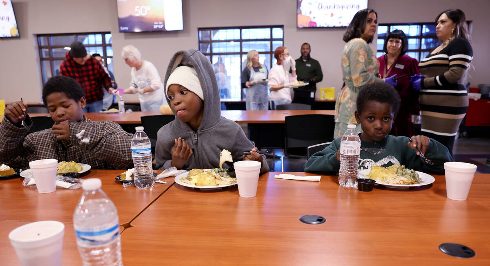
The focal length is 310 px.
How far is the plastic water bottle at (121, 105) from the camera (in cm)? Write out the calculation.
Edge pixels: (120, 95), (122, 113)
True span: about 26.6 cm
Span in the image = sqrt((122 - 120)^2 + (113 - 95)^2) = 18 px
Distance = focal length * true span / span in the image = 310 * 26.6 / 18 = 458.1 cm
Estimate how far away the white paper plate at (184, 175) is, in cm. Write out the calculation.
Edge pixels: (174, 179), (236, 184)
True span: about 26.5 cm
Span in the image = sqrt((236 - 174)^2 + (184 - 179)^2) = 62 px
Distance = focal length * true span / span in the image = 310 * 26.5 / 62 = 132.5 cm
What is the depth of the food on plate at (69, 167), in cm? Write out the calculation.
Edge pixels: (56, 168), (82, 167)
True span: about 13.6 cm
Span in the image = sqrt((82 - 56)^2 + (168 - 167)^2) = 26 px
Distance = focal length * true span / span in the image = 310 * 13.6 / 26 = 162.2 cm
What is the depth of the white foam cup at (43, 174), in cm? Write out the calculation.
Edge pixels: (43, 159), (43, 193)
True span: about 14.7 cm
Span in the image = 193 - 159 = 34 px
Distance = focal length * true span / span in the image = 310 * 14.7 / 34 = 134.0 cm
